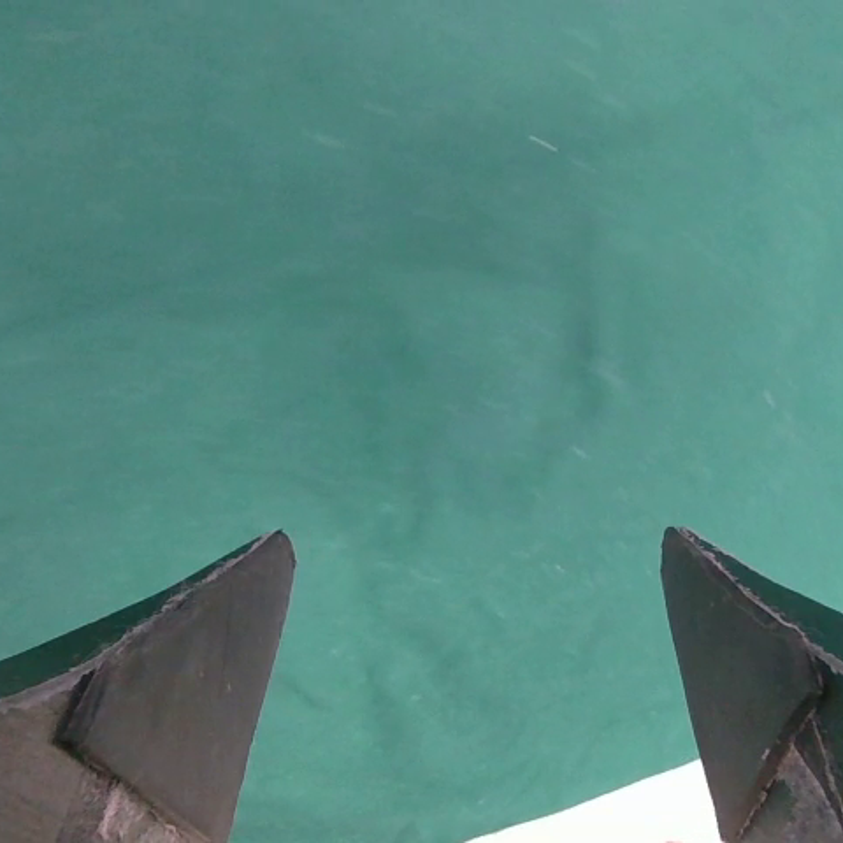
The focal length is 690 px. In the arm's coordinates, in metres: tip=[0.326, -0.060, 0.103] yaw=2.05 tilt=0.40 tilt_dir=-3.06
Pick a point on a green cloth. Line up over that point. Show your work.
Green cloth: at (466, 294)
Where the gripper would land: (444, 380)
Offset right in the image: about 0.008 m
Offset up in the image: about 0.028 m
Image right, in the arm's axes = (cos(yaw), sin(yaw)) = (cos(2.05), sin(2.05)) = (-0.461, 0.887)
Image up, in the arm's axes = (-sin(yaw), cos(yaw)) = (-0.887, -0.461)
Move = offset right * image right + offset up * image up = 0.008 * (-0.461, 0.887) + 0.028 * (-0.887, -0.461) = (-0.029, -0.006) m
New position = tip + move = (0.326, -0.060) + (-0.029, -0.006) = (0.297, -0.066) m
Distance to move = sqrt((-0.029)^2 + (-0.006)^2) = 0.030 m
Lined up before moving (within 0.02 m)? 0.030 >= 0.02, so no
